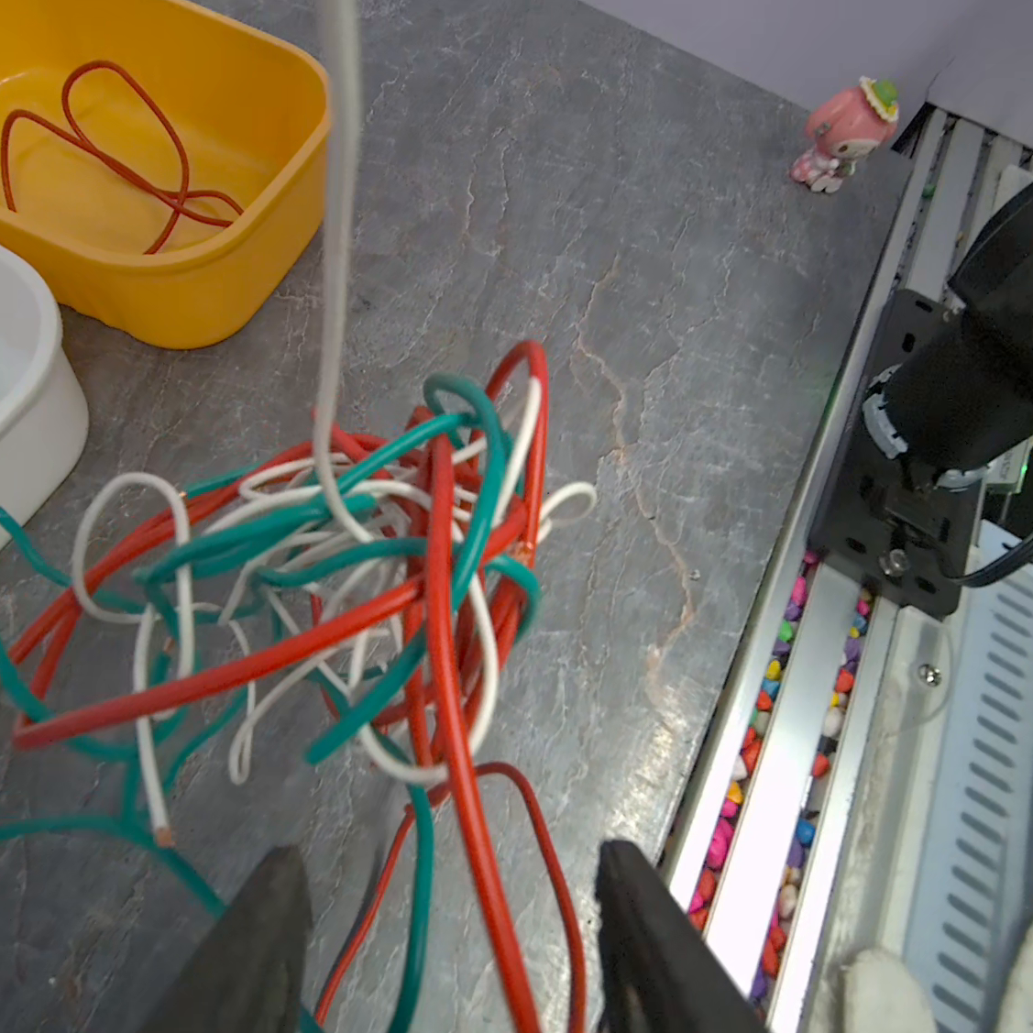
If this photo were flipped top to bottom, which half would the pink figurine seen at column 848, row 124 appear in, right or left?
Right
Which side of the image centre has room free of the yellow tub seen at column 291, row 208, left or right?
Right
